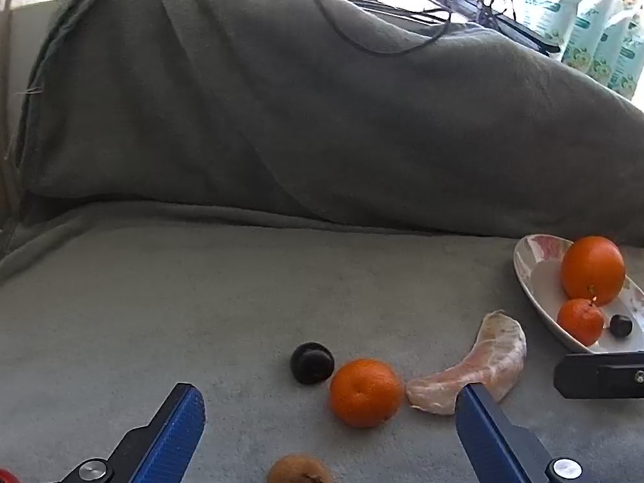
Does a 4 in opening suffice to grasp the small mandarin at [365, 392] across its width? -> yes
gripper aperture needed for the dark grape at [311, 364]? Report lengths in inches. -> 1.0
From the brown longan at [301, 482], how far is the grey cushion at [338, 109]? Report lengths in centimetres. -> 23.9
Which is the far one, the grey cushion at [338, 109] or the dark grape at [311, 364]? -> grey cushion
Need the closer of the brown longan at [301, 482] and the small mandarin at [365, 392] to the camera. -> brown longan
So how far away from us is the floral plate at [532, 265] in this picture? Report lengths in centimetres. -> 33.0
